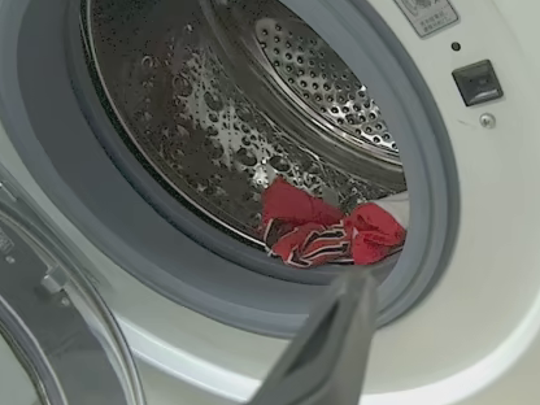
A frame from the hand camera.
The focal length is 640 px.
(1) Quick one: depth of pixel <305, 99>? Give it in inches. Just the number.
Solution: 31.6
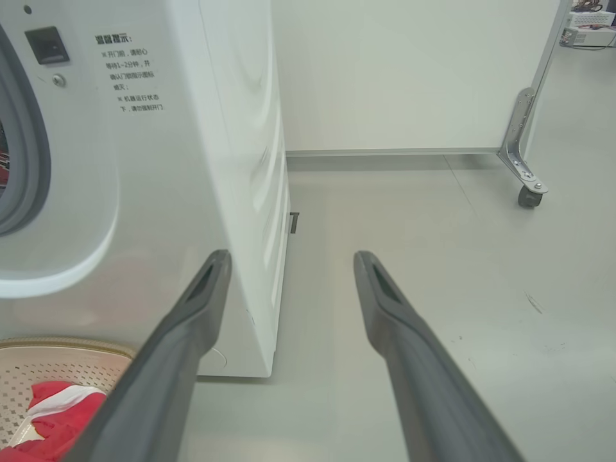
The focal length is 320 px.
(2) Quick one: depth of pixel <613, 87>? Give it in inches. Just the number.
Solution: 53.8
